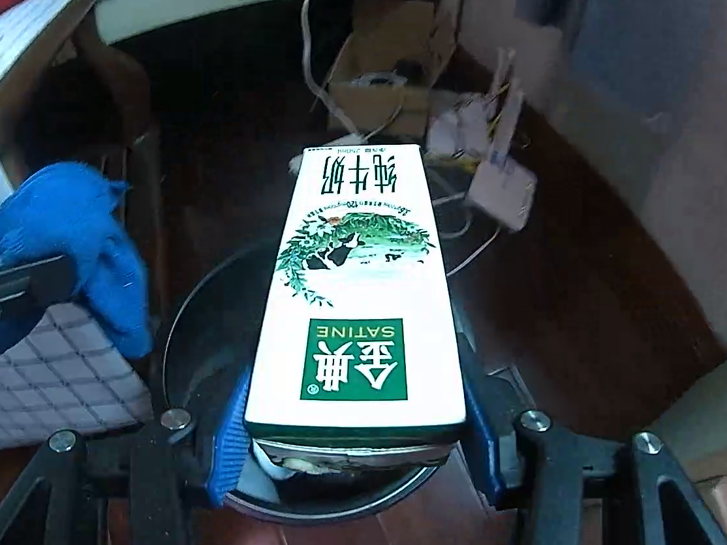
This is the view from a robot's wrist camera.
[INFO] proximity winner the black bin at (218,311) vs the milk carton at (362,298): the milk carton
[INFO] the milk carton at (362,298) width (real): 5.2 cm
